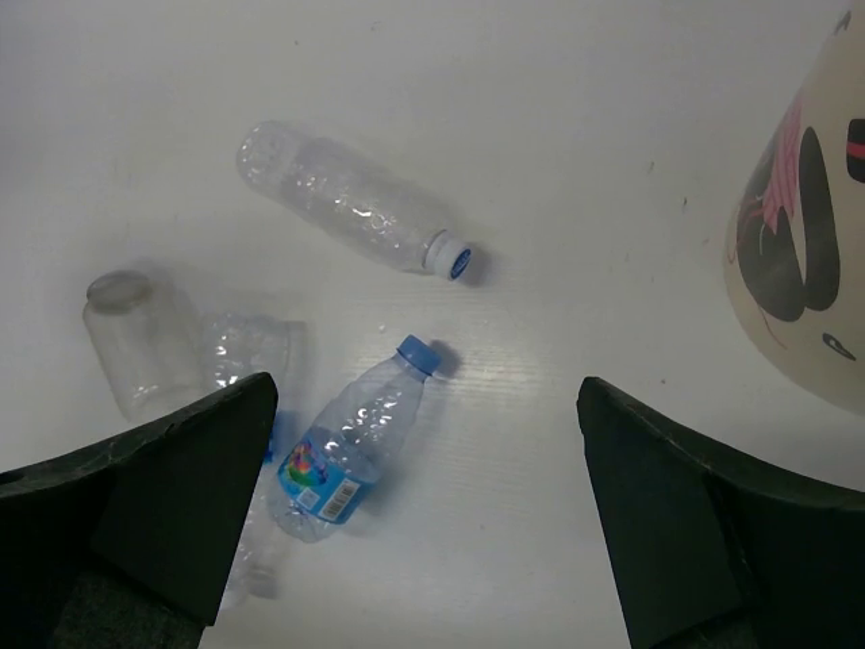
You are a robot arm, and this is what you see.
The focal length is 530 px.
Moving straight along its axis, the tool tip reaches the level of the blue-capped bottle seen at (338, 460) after 7.6 cm.
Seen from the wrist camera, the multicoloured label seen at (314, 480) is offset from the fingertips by 8.2 cm left.
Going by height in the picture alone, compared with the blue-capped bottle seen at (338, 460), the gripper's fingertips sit higher.
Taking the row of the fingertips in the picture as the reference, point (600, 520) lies below it.
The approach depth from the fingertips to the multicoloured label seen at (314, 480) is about 6.5 cm.
